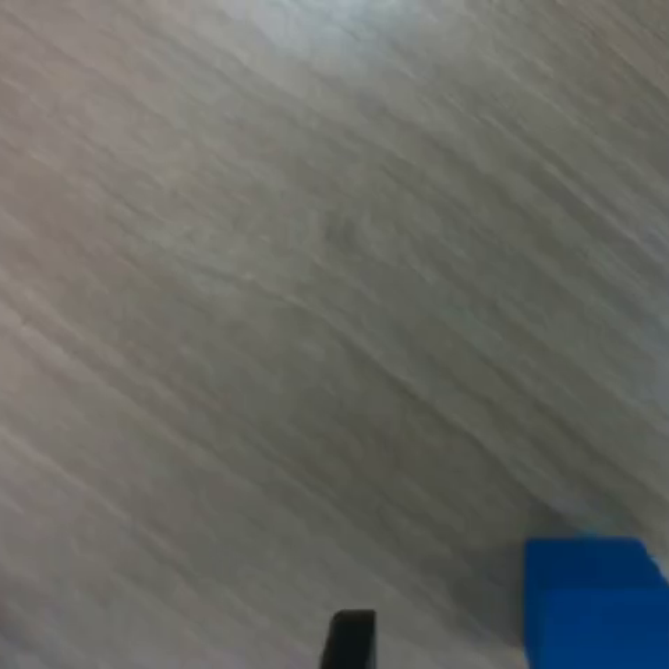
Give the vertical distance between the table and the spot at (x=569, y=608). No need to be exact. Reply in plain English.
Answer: It's 1 inch up.
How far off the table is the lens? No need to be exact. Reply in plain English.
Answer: It's 7 inches up.
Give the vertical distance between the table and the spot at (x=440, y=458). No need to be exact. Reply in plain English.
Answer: It's 0 inches up.
